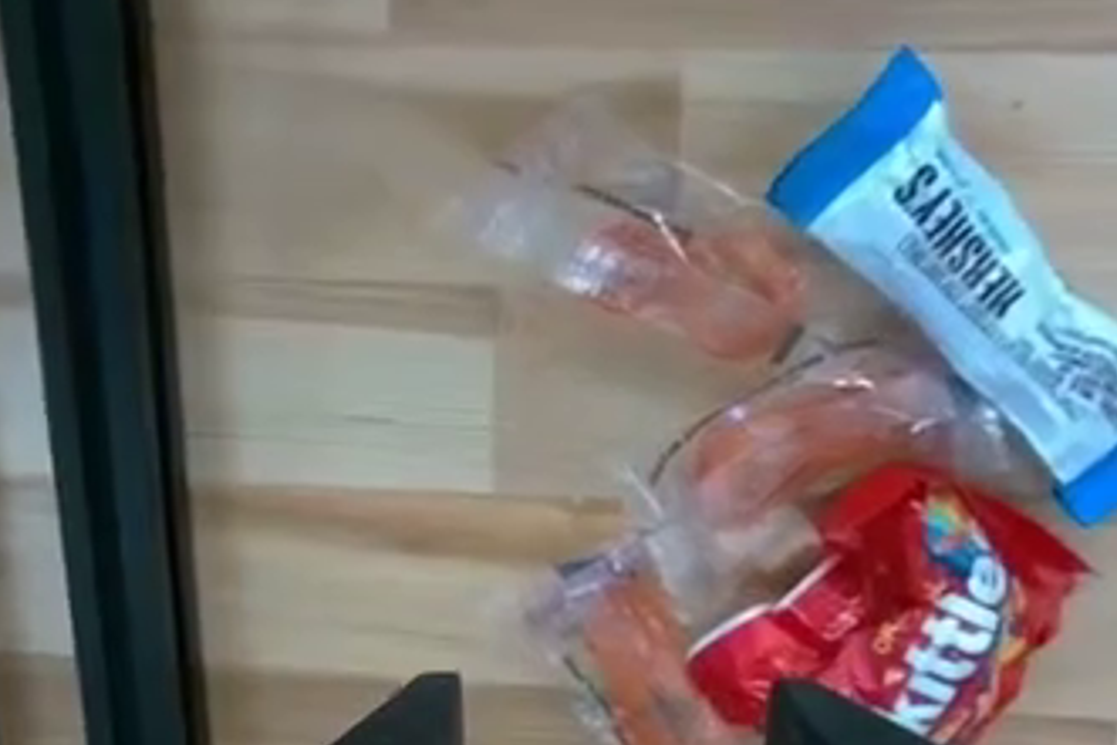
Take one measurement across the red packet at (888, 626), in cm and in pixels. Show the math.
Real span ≈ 4.6 cm
Opposite edges: (818, 562), (994, 724)
Span in pixels = √((994 - 818)² + (724 - 562)²) = 239 px
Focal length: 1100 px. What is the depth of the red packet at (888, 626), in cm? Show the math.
Depth = focal length × real span / span in pixels = 1100 × 4.6 / 239 = 21.2 cm
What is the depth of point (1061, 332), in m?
0.196
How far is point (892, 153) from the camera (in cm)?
18.8
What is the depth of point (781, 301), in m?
0.204
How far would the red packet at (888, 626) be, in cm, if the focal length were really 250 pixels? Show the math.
Depth = focal length × real span / span in pixels = 250 × 4.6 / 239 = 4.8 cm
